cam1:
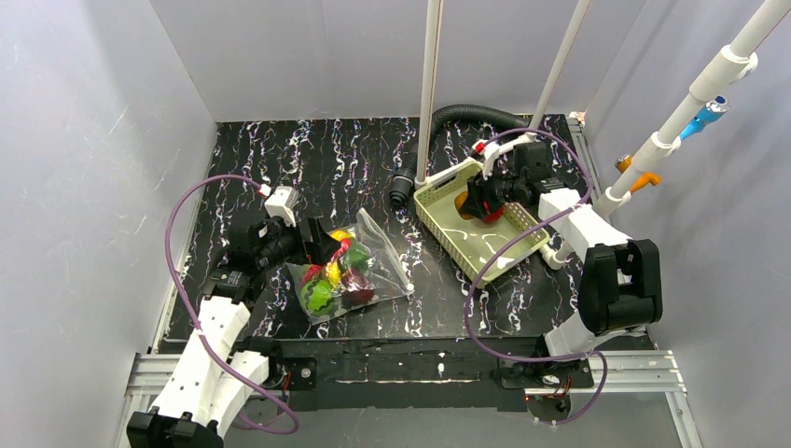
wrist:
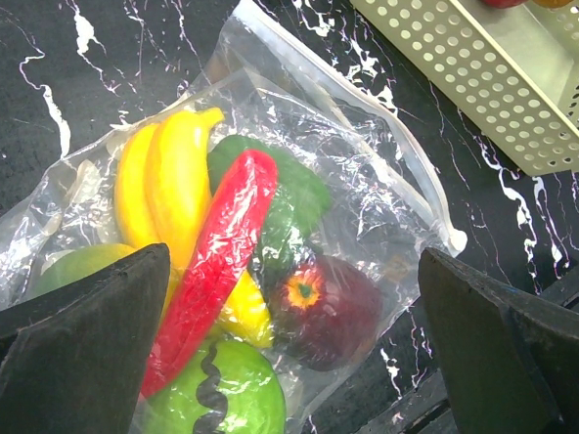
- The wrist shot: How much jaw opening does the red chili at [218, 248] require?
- 0.026 metres
